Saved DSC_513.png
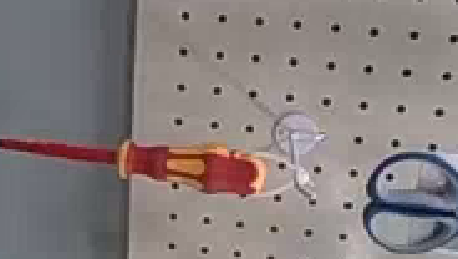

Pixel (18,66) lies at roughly 47 cm from the camera.
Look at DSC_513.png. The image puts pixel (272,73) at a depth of 42 cm.
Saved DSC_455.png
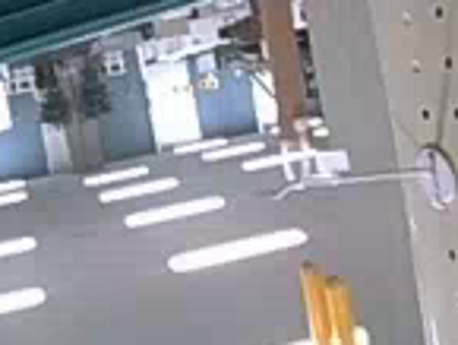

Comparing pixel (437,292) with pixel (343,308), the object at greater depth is pixel (437,292).
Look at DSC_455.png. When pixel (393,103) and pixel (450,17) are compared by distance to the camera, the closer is pixel (450,17).
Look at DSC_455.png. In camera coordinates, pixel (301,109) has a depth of 40 cm.
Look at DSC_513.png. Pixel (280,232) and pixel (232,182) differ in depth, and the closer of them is pixel (232,182).
